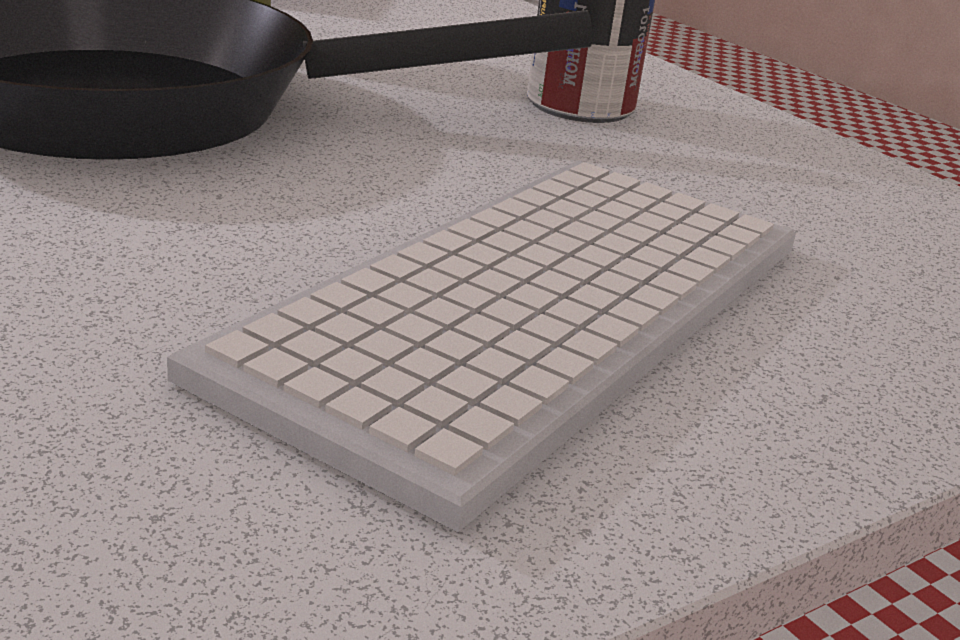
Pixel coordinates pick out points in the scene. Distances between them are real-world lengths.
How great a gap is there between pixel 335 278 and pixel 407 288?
0.032 metres

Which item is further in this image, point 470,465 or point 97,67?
point 97,67

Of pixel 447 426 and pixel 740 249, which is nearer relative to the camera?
pixel 447 426

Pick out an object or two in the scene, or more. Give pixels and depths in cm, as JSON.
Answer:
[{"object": "keyboard", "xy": [484, 335], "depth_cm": 44.2}]

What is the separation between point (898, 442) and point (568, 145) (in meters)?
0.322

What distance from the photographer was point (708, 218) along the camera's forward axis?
0.574m

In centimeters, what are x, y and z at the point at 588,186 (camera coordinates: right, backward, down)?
(5.7, -59.5, -7.0)

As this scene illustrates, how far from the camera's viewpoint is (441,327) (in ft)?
1.458

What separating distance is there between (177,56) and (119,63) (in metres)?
0.041

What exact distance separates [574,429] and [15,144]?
352 mm

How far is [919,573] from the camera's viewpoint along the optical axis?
1.736 m

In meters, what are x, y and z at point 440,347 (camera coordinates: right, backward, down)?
(-0.015, -0.430, 0.010)

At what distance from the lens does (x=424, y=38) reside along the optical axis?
0.678 m

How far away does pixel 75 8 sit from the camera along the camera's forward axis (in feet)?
2.459

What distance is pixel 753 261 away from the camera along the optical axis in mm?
541

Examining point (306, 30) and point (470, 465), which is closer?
point (470, 465)

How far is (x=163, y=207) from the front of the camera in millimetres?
556

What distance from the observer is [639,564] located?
35.8cm
